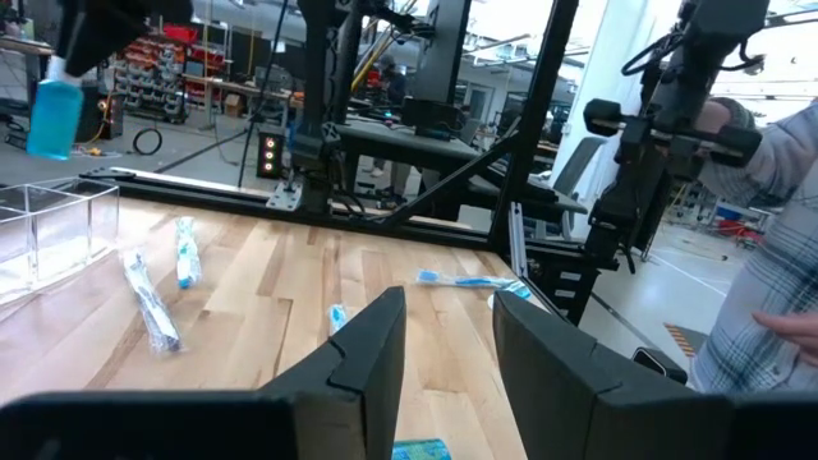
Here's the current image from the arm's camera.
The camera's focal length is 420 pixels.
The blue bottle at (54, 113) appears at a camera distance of 14.2 inches.
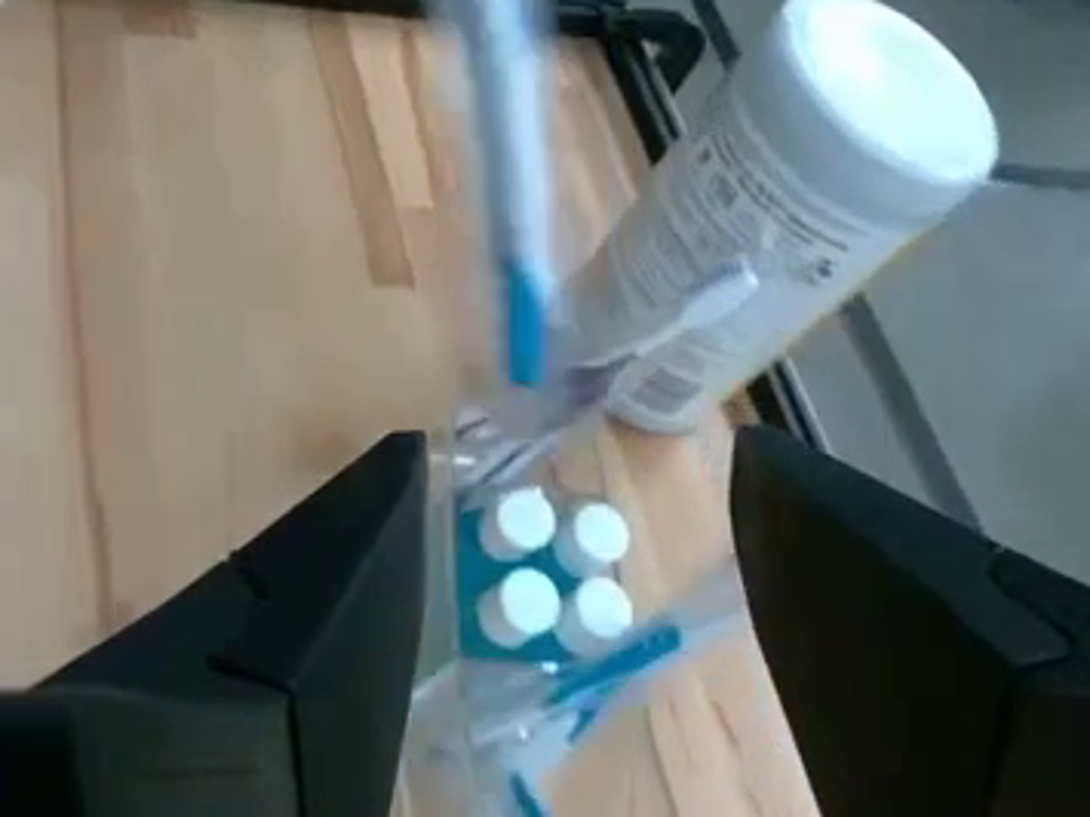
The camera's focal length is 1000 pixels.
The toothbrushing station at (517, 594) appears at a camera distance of 13.5 inches.
